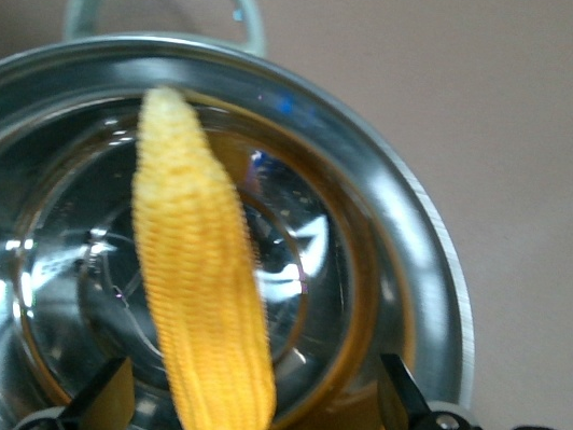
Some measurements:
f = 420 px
<question>If you measured straight from the corn at column 201, row 305 to pixel column 131, row 101 with a ruler, what would you get?
A) 6.4 cm B) 14.6 cm C) 9.6 cm</question>
<answer>C)</answer>
<question>the depth at the corn at column 201, row 305?
A) 26.4 cm B) 9.5 cm C) 13.4 cm D) 18.8 cm</question>
<answer>D)</answer>
<question>Compute the norm of the vector from pixel column 531, row 84 to pixel column 317, row 52.
A) 14.6 cm B) 1.6 cm C) 3.4 cm D) 7.0 cm</question>
<answer>A)</answer>
<question>Which has the lower depth value, pixel column 248, row 253 or pixel column 531, row 84?
A) pixel column 531, row 84 B) pixel column 248, row 253</question>
<answer>B)</answer>
